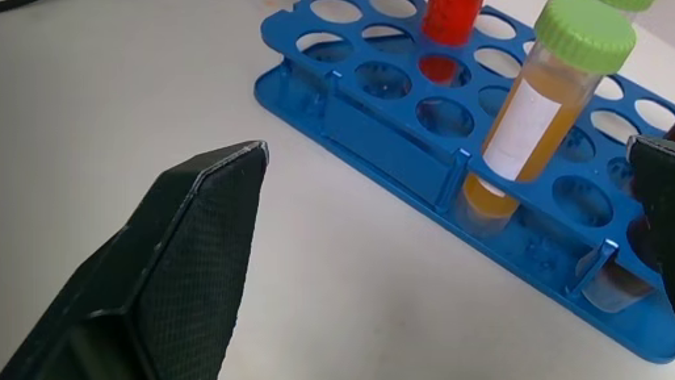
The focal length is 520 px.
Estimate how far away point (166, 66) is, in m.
0.281
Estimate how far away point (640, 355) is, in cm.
22.3
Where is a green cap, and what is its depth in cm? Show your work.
Pixel: (585, 33)
Opposite edges: (543, 12), (628, 55)
Span in pixels = √((628 - 543)² + (55 - 12)²) = 95 px
Actual span ≈ 3.2 cm
Distance from the camera = focal length · actual span / span in pixels = 520 · 3.2 / 95 = 17.5 cm
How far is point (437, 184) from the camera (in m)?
0.237
